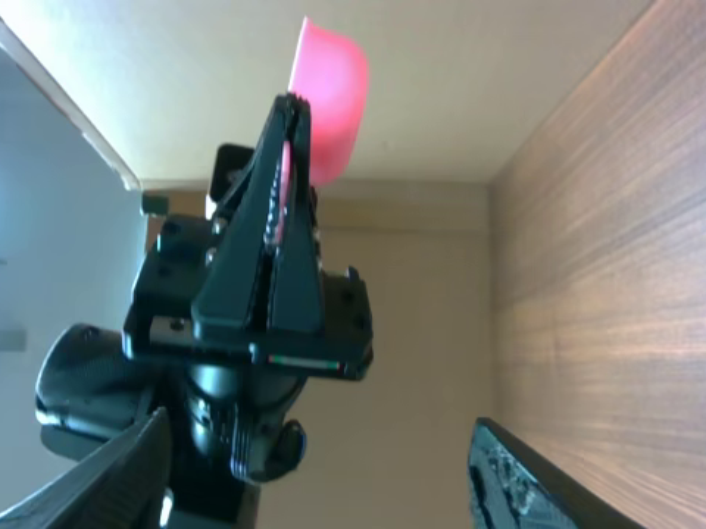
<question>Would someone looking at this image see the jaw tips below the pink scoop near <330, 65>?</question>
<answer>Yes.</answer>
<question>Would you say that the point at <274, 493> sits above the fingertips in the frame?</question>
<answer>No.</answer>
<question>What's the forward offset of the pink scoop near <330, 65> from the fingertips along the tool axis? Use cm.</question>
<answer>Approx. 14.8 centimeters.</answer>
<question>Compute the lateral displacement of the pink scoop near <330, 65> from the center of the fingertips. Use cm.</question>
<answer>Right 0.3 centimeters.</answer>
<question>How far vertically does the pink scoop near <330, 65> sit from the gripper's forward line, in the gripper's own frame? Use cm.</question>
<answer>Up 6.4 centimeters.</answer>
